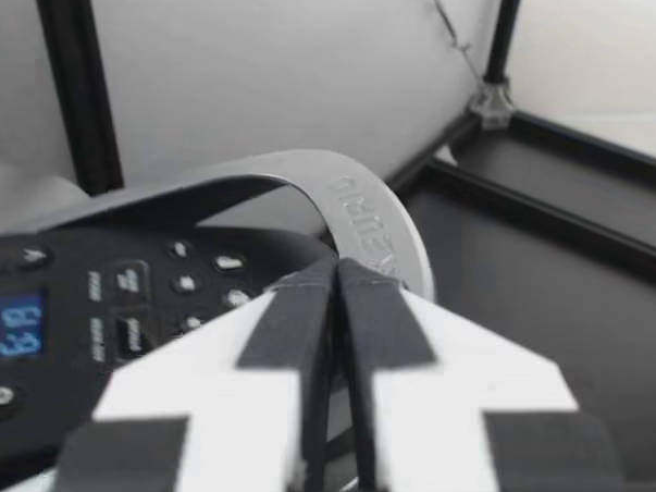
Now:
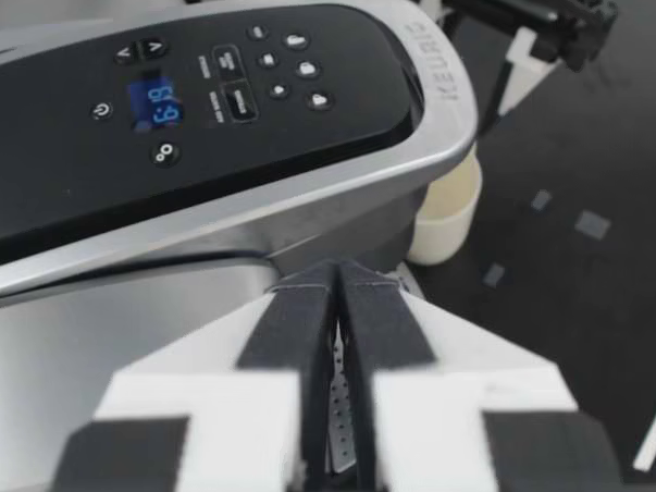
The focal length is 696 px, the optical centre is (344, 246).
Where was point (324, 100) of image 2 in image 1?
hidden
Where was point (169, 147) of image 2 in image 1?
[6, 393]
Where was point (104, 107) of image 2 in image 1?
out of view
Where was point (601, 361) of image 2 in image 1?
out of view
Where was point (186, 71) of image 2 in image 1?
[67, 289]
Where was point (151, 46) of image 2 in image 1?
[27, 253]
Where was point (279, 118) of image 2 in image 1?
hidden
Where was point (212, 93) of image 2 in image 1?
[96, 320]
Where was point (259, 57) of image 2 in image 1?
[175, 279]
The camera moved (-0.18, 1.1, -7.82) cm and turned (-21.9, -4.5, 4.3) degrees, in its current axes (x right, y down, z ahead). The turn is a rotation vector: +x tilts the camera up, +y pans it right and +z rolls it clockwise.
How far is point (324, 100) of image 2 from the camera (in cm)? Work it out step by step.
Same point in image 1: hidden, so can't triangulate
Depth by eye: about 25.9 cm
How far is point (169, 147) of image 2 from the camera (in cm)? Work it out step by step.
Same point in image 1: (6, 393)
Lens distortion: small
Corrected for the turn = (6, 393) rotated by (21.9, 4.5, -4.3) degrees = (77, 145)
Shift in x = 77 - 169 = -92 px
Pixels from centre = 77 - 344 = -267 px
Depth = (focal length * move right - pixels from centre * move ahead) / shift = (696 * (-0.18) - (-267) * (-7.82)) / (-92) = (-125.28 - 2087.94) / (-92) = -2213.22 / (-92) = 24.1 cm
